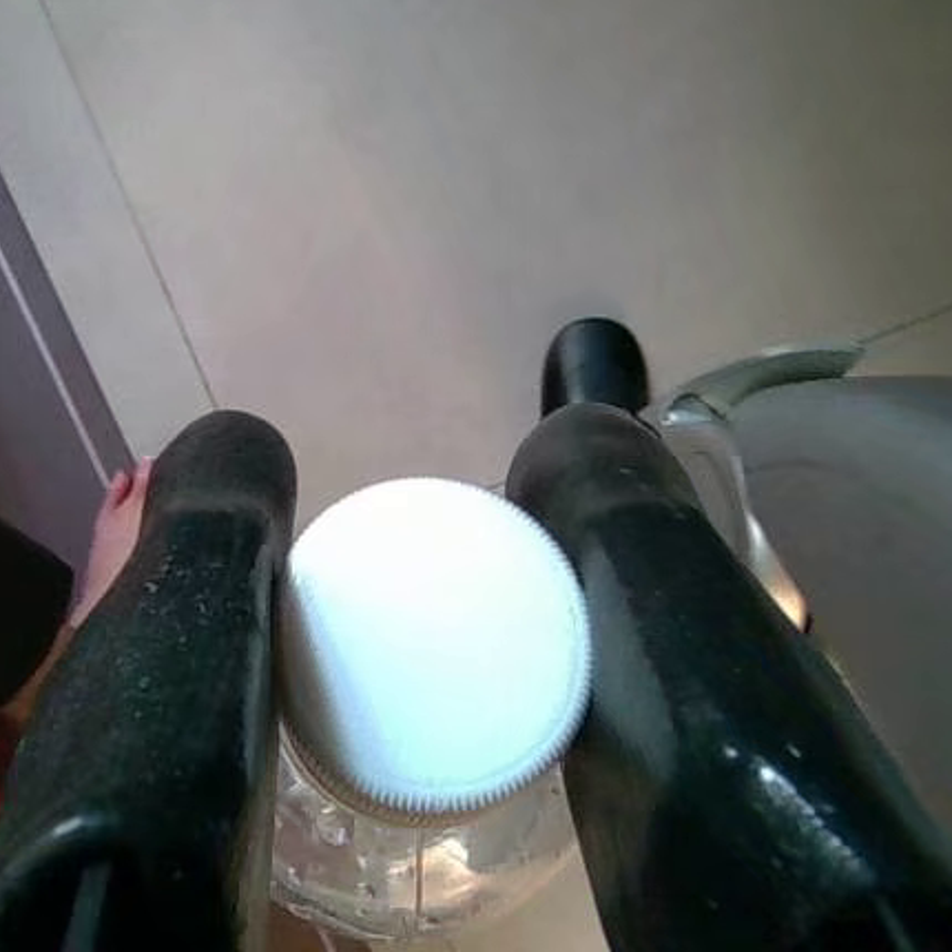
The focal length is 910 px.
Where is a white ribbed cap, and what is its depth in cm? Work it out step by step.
Position in the image: (432, 618)
Edge pixels: (435, 479), (435, 815)
Apparent size = 815 − 479 = 336 px
Real size ≈ 2.8 cm
Distance from the camera = focal length × real size / apparent size = 910 × 2.8 / 336 = 7.6 cm
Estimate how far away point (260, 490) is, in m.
0.08
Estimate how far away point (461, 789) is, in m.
0.07
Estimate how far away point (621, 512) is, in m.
0.08
